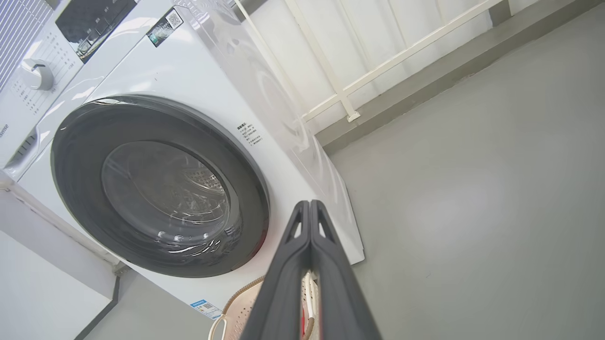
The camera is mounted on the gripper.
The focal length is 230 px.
Input: Estimate the camera's range to the point at 162,273.
Output: About 627 millimeters.
Input: Give the 3D distance separating the point at 159,85 and the point at 172,114.
Output: About 59 millimeters.
Input: I'd like the distance from the camera to the point at 172,114.
Output: About 424 millimeters.
